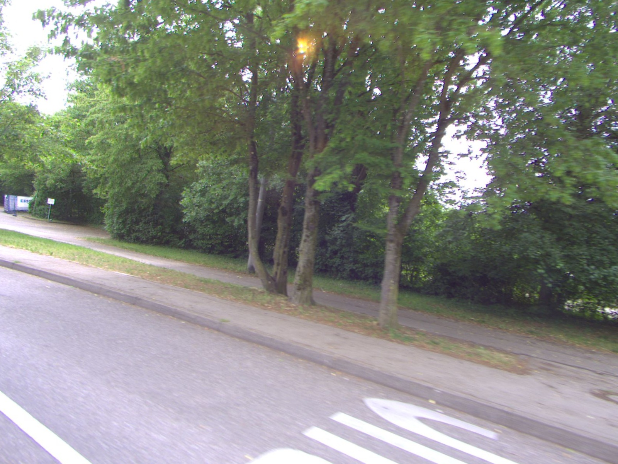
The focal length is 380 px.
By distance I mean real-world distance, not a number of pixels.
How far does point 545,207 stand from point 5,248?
16369mm

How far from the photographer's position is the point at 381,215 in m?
18.4

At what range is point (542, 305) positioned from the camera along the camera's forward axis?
13685 millimetres

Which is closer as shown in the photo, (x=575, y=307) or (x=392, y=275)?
(x=392, y=275)

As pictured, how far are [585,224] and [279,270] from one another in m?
8.91

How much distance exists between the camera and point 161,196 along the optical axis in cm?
2392

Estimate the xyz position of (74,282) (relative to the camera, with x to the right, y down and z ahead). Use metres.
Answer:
(-4.66, 0.97, 7.71)

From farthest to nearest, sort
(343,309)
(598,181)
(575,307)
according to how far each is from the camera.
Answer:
1. (575,307)
2. (343,309)
3. (598,181)

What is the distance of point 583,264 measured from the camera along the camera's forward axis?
10.5 m

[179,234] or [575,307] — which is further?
[179,234]

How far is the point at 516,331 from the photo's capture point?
10589 mm

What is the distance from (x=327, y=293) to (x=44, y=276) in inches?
321

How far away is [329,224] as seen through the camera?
18362 mm

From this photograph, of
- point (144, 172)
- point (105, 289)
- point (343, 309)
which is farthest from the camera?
point (144, 172)

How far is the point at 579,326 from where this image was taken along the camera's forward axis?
461 inches

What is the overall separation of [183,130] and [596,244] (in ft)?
39.0

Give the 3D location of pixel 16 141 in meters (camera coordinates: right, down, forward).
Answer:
(-11.01, -3.26, 14.77)

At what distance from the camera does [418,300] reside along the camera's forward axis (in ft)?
44.8

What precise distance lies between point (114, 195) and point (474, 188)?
17015 millimetres

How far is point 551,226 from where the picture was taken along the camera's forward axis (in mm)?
11174

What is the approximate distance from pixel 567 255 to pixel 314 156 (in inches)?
315

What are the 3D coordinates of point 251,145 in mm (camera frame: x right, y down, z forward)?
(-1500, -2173, 10127)

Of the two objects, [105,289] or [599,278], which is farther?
[599,278]
